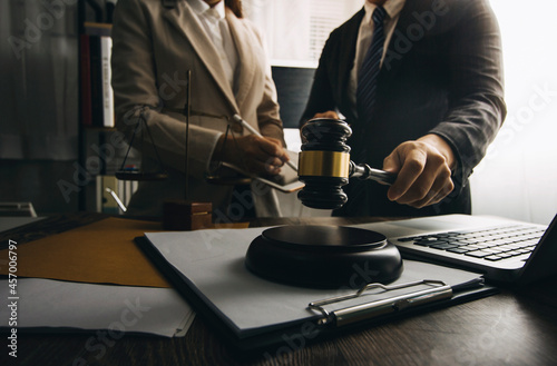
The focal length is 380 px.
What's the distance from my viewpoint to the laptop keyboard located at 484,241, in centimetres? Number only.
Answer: 38.7
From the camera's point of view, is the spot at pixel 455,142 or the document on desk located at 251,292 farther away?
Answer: spot at pixel 455,142
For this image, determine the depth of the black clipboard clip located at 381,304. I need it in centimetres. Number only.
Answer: 23.4
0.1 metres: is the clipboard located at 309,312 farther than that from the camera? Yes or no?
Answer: yes
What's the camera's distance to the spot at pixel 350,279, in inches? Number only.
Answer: 10.5
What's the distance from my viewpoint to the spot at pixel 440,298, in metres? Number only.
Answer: 0.259
